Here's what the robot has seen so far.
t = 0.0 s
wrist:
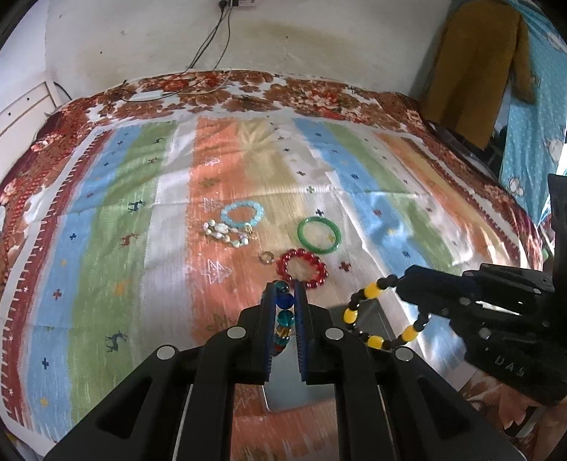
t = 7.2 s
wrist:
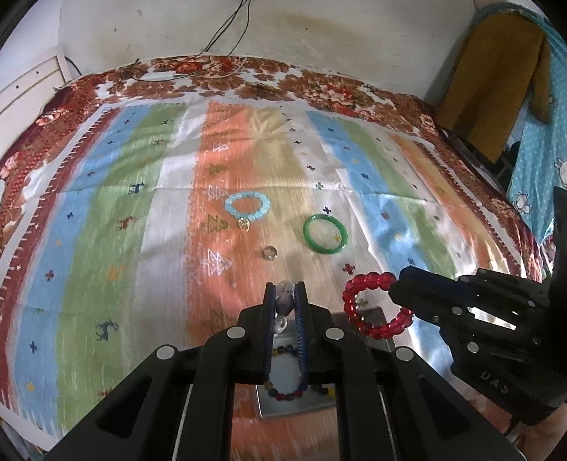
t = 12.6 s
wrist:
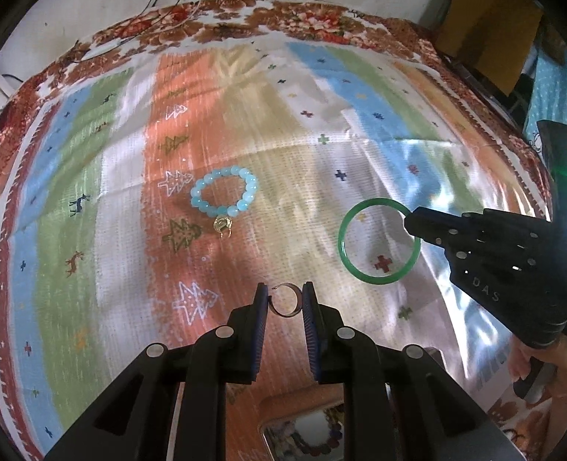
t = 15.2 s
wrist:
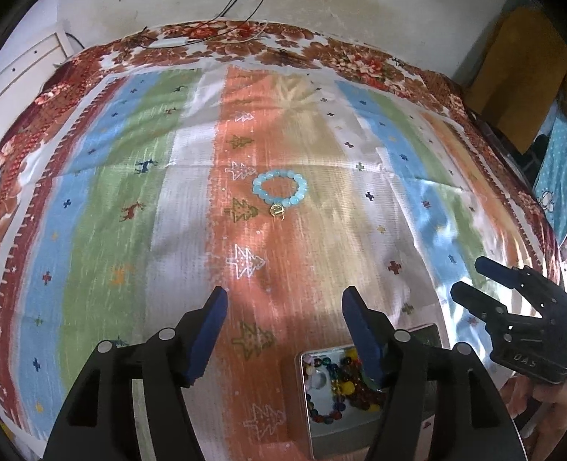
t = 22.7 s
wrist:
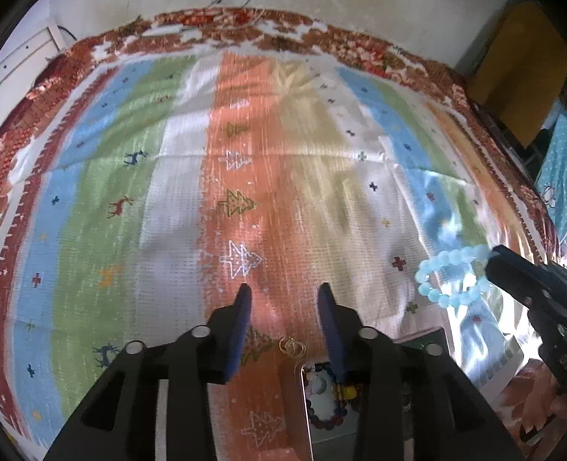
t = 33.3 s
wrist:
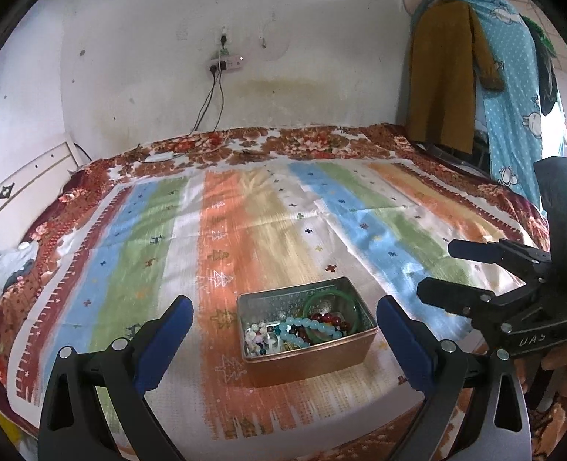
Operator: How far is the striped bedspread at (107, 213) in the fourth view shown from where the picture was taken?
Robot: About 22.9 centimetres.
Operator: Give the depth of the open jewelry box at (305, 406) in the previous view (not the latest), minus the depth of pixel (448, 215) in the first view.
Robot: -40.3 centimetres.
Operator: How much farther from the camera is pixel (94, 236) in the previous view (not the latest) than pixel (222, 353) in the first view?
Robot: 12.7 centimetres.
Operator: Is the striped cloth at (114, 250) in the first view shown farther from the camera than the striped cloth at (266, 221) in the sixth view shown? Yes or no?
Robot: No.
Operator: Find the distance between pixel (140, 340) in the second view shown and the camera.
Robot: About 19.4 centimetres.
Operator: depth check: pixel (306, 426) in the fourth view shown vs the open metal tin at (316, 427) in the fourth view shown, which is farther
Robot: The open metal tin at (316, 427) in the fourth view shown.
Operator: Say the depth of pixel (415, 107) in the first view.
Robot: About 99.1 centimetres.
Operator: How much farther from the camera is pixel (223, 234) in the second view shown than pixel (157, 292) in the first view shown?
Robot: 6.4 centimetres.
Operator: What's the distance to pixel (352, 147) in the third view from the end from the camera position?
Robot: About 38.1 centimetres.
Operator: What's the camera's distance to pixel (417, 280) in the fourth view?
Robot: About 26.8 centimetres.
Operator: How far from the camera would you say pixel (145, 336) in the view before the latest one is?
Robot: About 16.1 centimetres.
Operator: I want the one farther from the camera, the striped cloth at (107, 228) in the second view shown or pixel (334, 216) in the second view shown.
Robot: Pixel (334, 216) in the second view shown.
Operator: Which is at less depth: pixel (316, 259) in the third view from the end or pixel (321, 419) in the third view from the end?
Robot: Pixel (321, 419) in the third view from the end.
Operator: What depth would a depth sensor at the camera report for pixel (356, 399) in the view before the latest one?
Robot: About 17.0 centimetres.
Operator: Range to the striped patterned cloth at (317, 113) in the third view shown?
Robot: About 30.9 centimetres.
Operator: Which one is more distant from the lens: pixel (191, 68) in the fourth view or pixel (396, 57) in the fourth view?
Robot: Pixel (396, 57) in the fourth view.
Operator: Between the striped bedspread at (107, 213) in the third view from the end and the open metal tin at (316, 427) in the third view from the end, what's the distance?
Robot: About 34.4 centimetres.
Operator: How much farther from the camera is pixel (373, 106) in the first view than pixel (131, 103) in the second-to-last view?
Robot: 64.4 centimetres.
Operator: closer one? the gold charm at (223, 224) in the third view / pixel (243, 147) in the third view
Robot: The gold charm at (223, 224) in the third view.
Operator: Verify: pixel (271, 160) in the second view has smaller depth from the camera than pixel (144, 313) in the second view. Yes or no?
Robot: No.
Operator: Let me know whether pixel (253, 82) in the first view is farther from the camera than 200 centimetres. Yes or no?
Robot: No.
